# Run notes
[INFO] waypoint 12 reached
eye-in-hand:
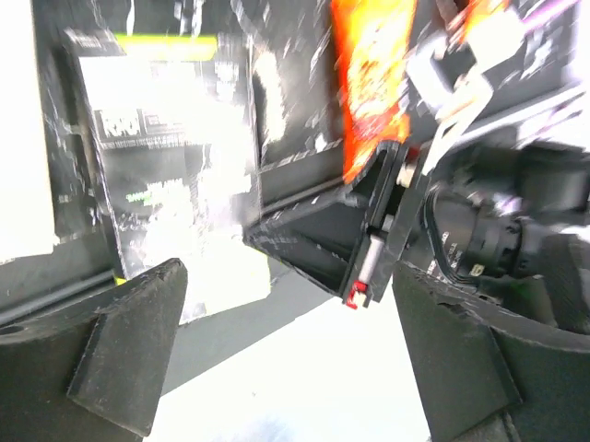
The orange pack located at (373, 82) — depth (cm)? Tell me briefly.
31.6 centimetres.
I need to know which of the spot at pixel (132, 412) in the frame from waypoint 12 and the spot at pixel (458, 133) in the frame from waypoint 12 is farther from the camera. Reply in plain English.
Looks like the spot at pixel (458, 133) in the frame from waypoint 12.
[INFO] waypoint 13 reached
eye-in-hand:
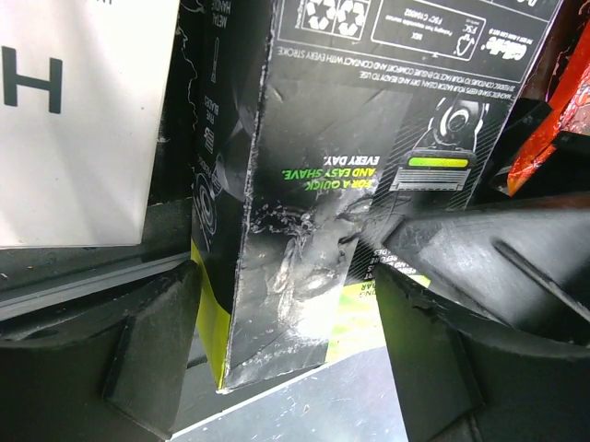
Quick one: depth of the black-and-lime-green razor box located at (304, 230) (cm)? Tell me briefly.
Roughly 11.7 centimetres from the viewpoint.
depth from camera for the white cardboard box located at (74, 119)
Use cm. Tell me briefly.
Close to 8.4 centimetres.
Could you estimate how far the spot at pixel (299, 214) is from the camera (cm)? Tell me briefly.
The depth is 11.3 centimetres.
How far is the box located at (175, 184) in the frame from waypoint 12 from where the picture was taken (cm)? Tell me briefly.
Roughly 22.5 centimetres.
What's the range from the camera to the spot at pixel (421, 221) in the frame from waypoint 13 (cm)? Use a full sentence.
The spot at pixel (421, 221) in the frame from waypoint 13 sits about 12.0 centimetres away.
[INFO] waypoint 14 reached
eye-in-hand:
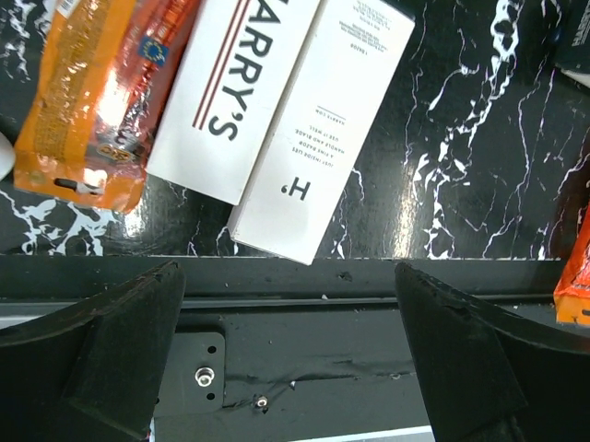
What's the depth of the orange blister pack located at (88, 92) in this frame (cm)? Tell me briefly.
Close to 19.4 centimetres.
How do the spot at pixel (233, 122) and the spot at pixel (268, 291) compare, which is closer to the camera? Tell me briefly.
The spot at pixel (233, 122) is nearer.
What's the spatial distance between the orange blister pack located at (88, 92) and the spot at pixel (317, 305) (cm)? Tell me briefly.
21.3 centimetres
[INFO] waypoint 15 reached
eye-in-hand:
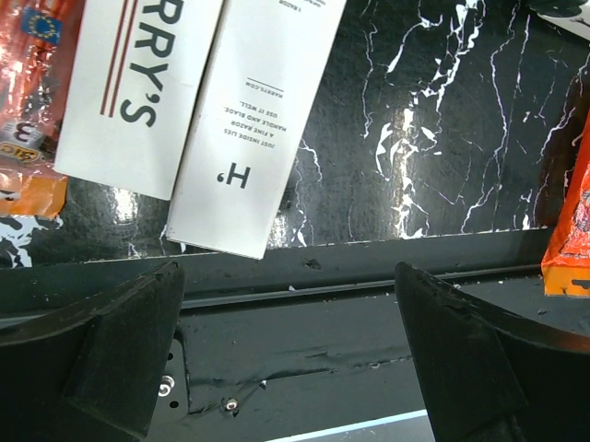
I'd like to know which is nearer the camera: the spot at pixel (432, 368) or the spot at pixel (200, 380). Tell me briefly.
That would be the spot at pixel (432, 368).
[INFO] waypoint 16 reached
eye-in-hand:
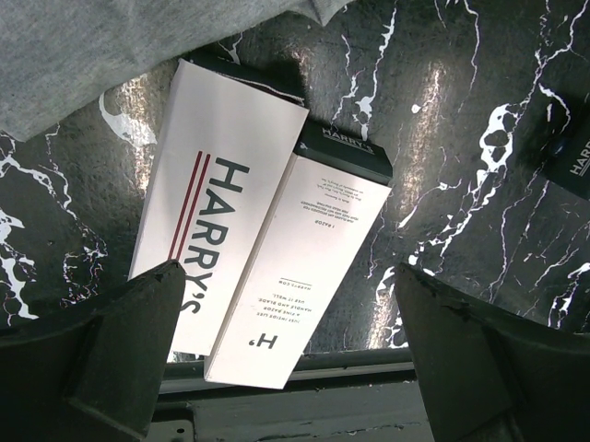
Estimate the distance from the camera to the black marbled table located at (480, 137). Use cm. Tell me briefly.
Around 22.3 centimetres.
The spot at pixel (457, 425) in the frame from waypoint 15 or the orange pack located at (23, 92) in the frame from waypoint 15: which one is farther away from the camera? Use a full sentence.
The orange pack located at (23, 92) in the frame from waypoint 15, it's more distant.
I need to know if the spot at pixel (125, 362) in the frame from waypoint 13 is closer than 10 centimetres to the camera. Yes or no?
yes
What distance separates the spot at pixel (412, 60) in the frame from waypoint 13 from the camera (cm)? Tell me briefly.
That's 10.1 centimetres.
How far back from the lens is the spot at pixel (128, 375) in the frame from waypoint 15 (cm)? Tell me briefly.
Around 9.8 centimetres.
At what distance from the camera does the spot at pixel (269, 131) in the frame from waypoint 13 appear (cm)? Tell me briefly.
Maybe 9.4 centimetres.
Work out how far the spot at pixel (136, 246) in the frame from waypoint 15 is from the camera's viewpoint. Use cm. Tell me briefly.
About 22.7 centimetres.
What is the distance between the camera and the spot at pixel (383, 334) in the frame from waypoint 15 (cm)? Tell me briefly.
It's about 28.7 centimetres away.
